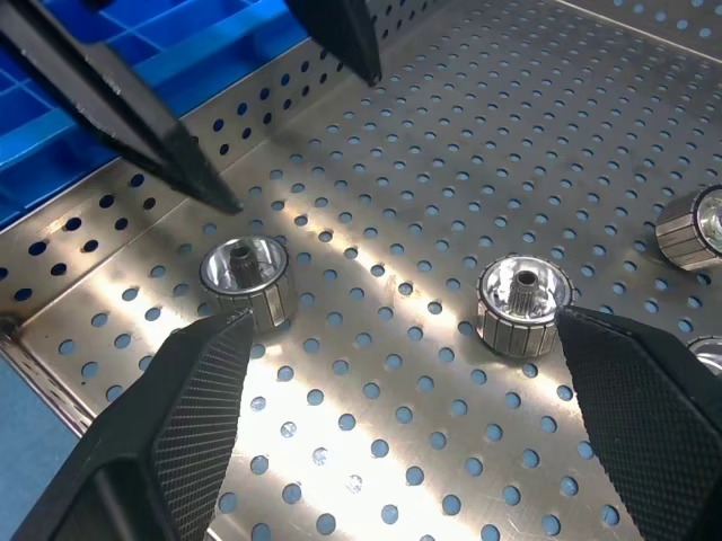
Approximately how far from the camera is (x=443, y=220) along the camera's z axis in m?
0.228

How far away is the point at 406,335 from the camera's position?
0.191 meters

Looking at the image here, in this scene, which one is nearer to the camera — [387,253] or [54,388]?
[54,388]

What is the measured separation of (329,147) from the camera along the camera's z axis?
0.826ft

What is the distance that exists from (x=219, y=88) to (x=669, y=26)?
33.0 cm

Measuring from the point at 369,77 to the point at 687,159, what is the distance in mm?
207

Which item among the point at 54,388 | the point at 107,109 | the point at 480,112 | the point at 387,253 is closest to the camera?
the point at 107,109

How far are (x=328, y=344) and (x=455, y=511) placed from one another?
78mm

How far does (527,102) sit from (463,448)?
22.3 cm

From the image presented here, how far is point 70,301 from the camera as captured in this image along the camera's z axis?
0.191 meters

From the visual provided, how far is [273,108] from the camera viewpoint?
0.242m

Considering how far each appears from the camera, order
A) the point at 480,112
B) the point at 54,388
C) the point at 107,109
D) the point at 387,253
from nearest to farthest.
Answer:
the point at 107,109, the point at 54,388, the point at 387,253, the point at 480,112

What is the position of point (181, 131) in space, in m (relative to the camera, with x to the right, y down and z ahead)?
(-0.049, -0.038, 0.122)

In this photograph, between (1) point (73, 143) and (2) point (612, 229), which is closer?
(1) point (73, 143)

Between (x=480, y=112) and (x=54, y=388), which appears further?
(x=480, y=112)

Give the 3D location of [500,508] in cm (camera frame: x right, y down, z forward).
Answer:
(5.1, 8.4, 15.5)

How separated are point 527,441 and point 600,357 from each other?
0.099 metres

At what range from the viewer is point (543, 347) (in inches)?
6.94

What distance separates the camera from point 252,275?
0.173 metres

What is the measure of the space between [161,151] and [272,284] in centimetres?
6.5

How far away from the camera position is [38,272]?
17.7cm

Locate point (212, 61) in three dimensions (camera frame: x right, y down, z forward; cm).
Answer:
(-6.5, -9.5, 20.0)

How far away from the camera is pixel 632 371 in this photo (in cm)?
7.3
